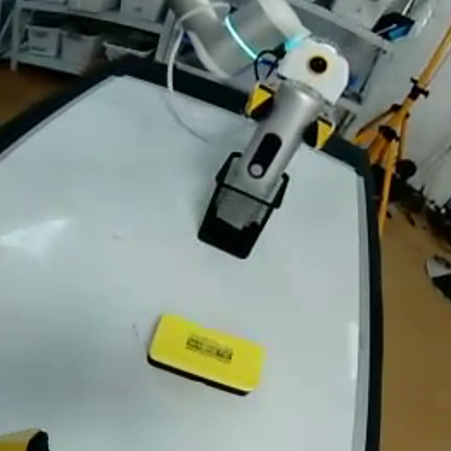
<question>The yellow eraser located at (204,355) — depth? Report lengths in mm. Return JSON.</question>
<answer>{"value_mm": 340}</answer>
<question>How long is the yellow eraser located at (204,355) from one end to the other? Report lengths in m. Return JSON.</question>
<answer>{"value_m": 0.106}</answer>
